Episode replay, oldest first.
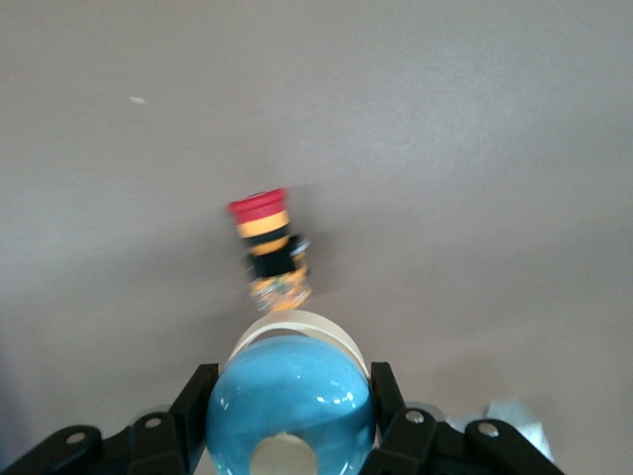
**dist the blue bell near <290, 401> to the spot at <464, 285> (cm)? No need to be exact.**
19 centimeters.

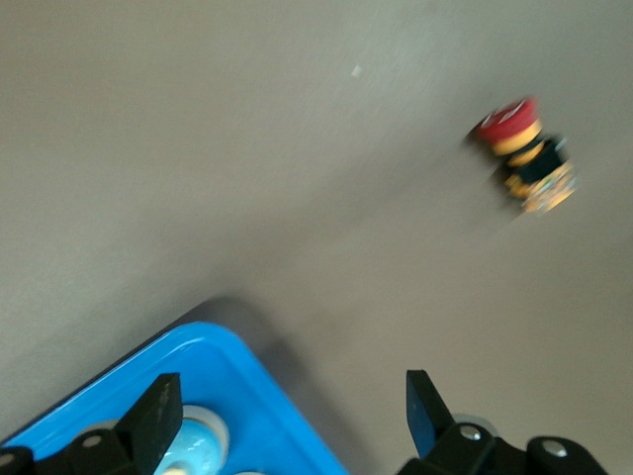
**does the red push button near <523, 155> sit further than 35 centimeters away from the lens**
No.

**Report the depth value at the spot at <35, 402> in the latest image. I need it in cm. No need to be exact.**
30 centimeters.

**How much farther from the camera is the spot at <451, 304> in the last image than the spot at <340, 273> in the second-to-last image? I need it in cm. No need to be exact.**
4 centimeters.

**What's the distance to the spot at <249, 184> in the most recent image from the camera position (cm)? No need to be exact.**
28 centimeters.

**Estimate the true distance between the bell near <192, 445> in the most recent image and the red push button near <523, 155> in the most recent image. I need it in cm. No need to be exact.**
32 centimeters.

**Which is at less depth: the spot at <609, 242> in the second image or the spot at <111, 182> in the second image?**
The spot at <111, 182> in the second image.

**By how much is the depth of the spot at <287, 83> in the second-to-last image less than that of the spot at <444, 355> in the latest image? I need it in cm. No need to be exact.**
7 centimeters.

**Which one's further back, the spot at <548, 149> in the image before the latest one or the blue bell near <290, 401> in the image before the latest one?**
The spot at <548, 149> in the image before the latest one.

